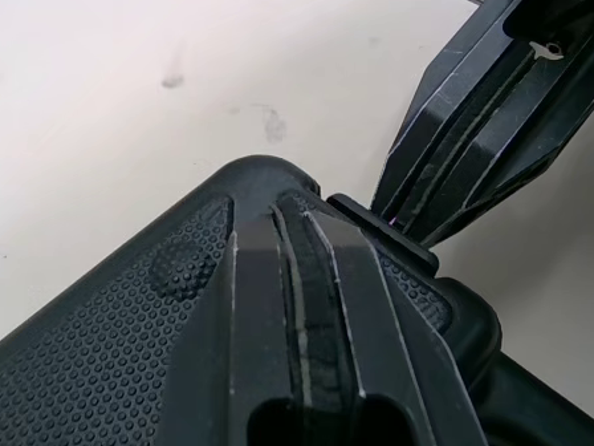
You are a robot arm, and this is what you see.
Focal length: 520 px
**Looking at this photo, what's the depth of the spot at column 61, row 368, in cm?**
9.6 centimetres

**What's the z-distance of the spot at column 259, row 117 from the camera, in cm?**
21.3 centimetres

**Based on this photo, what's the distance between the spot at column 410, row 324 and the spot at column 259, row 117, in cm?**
16.1 centimetres

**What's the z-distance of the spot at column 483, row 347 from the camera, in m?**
0.098 metres

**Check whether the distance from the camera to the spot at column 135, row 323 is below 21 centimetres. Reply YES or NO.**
YES

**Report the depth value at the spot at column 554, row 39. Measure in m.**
0.130 metres

